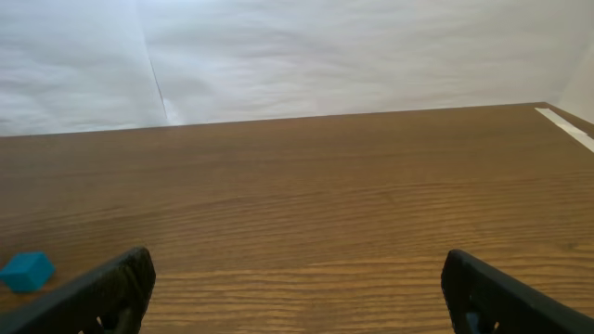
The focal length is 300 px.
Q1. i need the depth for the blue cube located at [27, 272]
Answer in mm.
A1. 290

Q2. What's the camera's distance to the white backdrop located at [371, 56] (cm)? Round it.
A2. 57

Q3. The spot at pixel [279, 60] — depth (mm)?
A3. 569

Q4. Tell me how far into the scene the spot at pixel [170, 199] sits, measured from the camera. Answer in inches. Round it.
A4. 17

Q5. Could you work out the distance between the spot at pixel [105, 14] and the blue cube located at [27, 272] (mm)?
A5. 434

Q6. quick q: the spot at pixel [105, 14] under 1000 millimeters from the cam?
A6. Yes.

